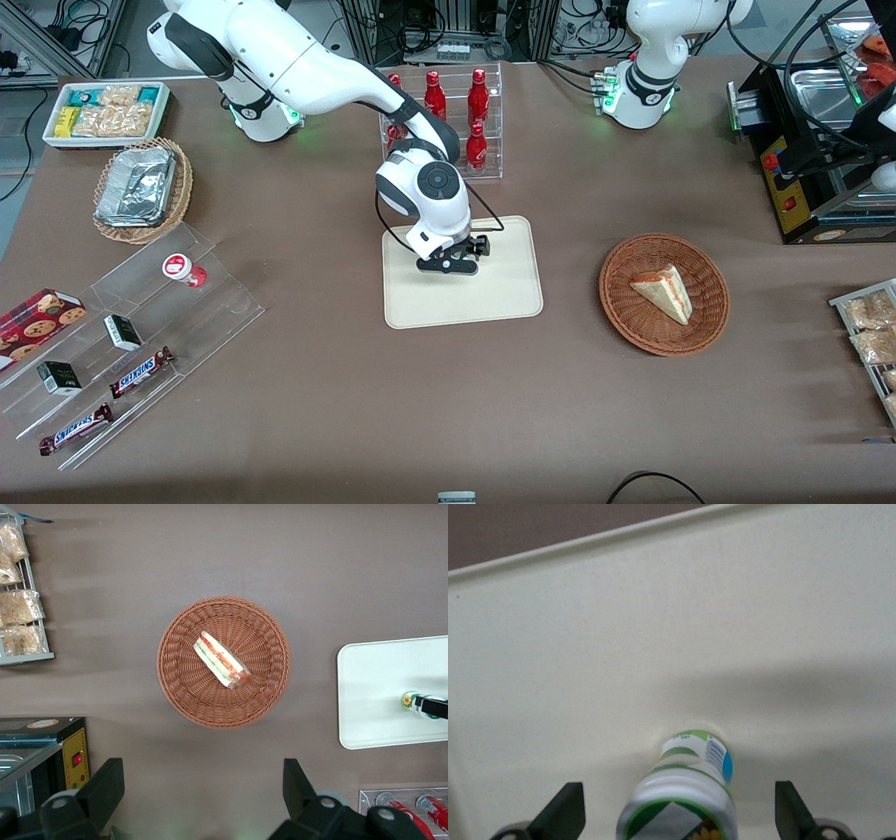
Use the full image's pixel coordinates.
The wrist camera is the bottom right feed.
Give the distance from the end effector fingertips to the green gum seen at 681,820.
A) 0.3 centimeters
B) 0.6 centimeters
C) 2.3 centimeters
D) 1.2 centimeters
C) 2.3 centimeters
